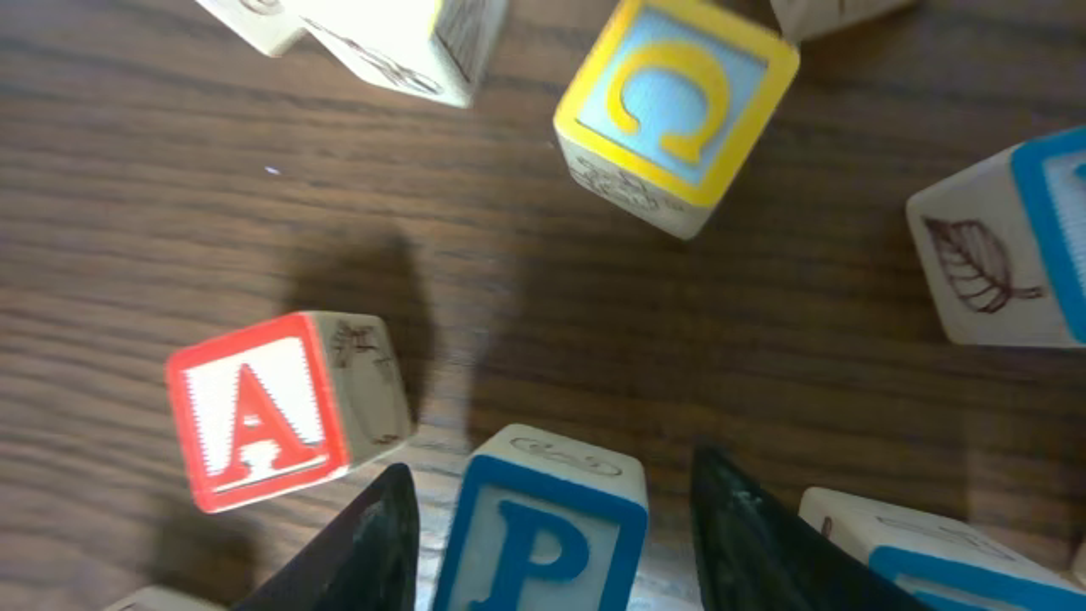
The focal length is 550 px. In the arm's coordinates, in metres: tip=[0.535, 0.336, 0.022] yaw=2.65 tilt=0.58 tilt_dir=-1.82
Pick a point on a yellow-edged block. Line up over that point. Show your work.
Yellow-edged block: at (688, 70)
Where the gripper would land: (536, 504)
Error right in the picture ~ 0.026 m
Error up in the picture ~ 0.071 m
Picture right, in the arm's axes = (cos(yaw), sin(yaw)) = (cos(2.65), sin(2.65)) = (-0.882, 0.472)
Picture up, in the arm's axes = (-sin(yaw), cos(yaw)) = (-0.472, -0.882)
Move = error right * picture right + error up * picture up = 0.026 * (-0.882, 0.472) + 0.071 * (-0.472, -0.882) = (-0.056, -0.050) m
New position = tip + move = (0.535, 0.336) + (-0.056, -0.050) = (0.479, 0.286) m
Distance to move = sqrt((-0.056)**2 + (-0.050)**2) = 0.075 m
Lined up already (within 0.02 m)? 0.075 >= 0.02, so no
